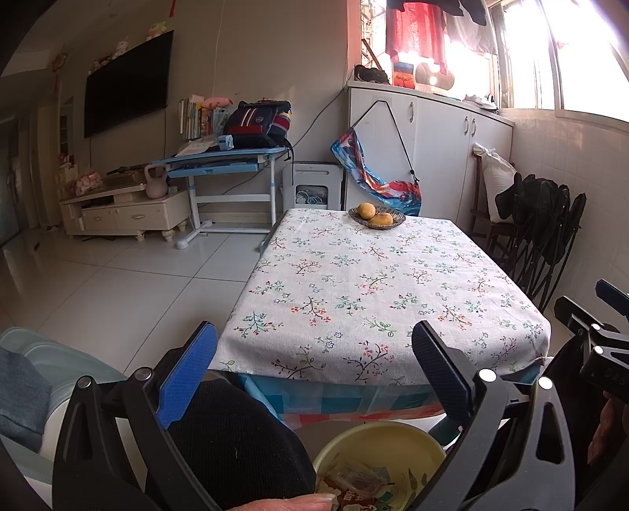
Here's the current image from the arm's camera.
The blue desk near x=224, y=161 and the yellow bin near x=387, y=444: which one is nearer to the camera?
yellow bin
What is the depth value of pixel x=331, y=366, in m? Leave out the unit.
0.25
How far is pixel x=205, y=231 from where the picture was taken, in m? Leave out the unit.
1.61
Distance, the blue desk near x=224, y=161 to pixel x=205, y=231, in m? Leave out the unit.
0.64
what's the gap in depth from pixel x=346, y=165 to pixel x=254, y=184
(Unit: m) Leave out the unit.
0.30
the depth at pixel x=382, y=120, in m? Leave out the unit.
1.20
